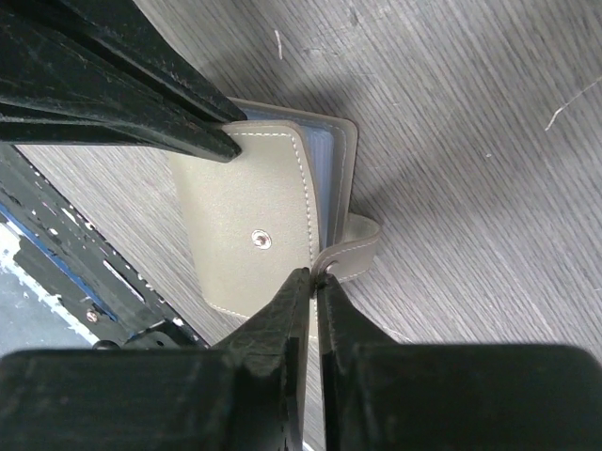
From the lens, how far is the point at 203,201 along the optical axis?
0.544 ft

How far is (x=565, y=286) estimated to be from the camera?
15.2 centimetres

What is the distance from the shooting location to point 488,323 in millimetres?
176

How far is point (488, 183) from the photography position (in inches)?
5.60

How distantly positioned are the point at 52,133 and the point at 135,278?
0.514 ft

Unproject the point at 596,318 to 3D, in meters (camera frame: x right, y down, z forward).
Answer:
(0.117, 0.037, 0.153)

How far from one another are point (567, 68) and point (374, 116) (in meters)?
0.060

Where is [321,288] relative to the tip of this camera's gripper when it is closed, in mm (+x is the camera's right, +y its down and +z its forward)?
(2, -1, -26)

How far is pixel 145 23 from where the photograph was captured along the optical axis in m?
0.102

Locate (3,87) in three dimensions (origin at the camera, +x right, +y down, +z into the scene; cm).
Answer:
(-5.7, -2.6, 8.0)

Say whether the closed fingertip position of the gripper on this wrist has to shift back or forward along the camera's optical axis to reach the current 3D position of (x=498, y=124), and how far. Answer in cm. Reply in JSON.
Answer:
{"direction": "back", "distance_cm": 1.9}

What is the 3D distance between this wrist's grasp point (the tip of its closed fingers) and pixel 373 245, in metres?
0.028

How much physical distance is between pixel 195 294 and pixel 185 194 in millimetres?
102

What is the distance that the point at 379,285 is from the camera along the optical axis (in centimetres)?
18.9

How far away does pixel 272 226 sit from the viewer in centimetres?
15.6

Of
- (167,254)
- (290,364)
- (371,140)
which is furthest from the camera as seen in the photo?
(167,254)

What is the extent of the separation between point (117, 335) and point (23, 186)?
12.5cm

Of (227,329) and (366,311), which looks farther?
(227,329)

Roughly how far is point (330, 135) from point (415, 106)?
3.2 cm

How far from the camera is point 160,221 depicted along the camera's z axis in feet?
0.745

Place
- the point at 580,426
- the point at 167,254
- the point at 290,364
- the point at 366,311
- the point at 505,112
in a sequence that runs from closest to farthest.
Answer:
the point at 580,426 < the point at 290,364 < the point at 505,112 < the point at 366,311 < the point at 167,254

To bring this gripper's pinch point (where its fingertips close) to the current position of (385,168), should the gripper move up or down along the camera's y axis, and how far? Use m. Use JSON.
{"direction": "up", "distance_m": 0.042}

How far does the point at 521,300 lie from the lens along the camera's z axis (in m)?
0.163

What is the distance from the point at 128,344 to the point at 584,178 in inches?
11.81

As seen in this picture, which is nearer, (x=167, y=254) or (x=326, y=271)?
(x=326, y=271)

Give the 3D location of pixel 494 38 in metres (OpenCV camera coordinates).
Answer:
(0.057, -0.056, 0.118)
